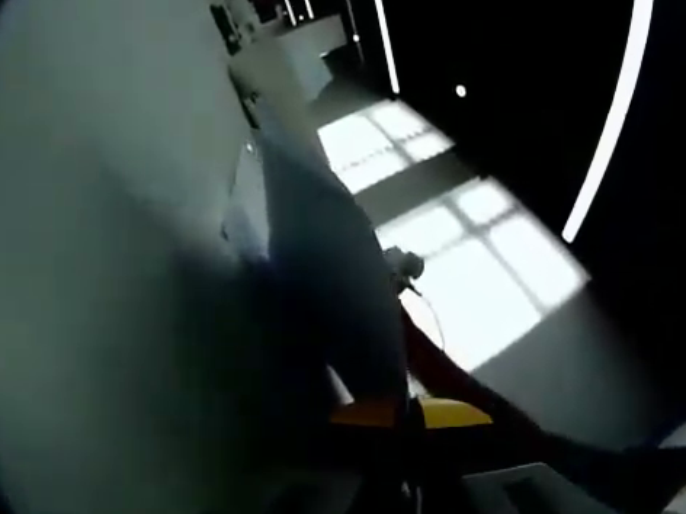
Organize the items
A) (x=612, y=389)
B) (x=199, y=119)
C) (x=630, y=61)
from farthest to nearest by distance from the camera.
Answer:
(x=612, y=389) → (x=630, y=61) → (x=199, y=119)

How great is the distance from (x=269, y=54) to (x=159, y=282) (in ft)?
2.362

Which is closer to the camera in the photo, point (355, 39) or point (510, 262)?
point (510, 262)

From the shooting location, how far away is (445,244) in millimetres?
2882

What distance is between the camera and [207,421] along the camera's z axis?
86mm

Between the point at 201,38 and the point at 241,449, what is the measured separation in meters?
0.589

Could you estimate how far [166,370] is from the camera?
83 mm

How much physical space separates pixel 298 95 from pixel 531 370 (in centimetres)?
243.6

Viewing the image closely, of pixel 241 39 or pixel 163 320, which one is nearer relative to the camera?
pixel 163 320

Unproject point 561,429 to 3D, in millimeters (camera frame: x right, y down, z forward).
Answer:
(1590, 1358, 1622)

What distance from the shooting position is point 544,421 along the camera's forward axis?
1718mm

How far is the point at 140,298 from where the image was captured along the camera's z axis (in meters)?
0.089

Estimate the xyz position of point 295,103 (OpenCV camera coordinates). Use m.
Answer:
(-0.143, -0.411, 0.756)

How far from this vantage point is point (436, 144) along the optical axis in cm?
373.6

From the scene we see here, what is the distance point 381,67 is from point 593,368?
5.371m

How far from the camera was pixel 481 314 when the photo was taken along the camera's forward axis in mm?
2396

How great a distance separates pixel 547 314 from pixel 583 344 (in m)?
0.444

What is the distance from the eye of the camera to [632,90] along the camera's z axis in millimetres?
919

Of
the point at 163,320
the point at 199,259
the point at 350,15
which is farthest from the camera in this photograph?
the point at 350,15

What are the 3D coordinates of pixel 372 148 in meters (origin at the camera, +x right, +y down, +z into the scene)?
(0.373, -1.476, 3.999)

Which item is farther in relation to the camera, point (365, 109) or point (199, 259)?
point (365, 109)

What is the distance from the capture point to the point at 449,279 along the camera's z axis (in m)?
2.670

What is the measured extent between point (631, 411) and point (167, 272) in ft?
9.793
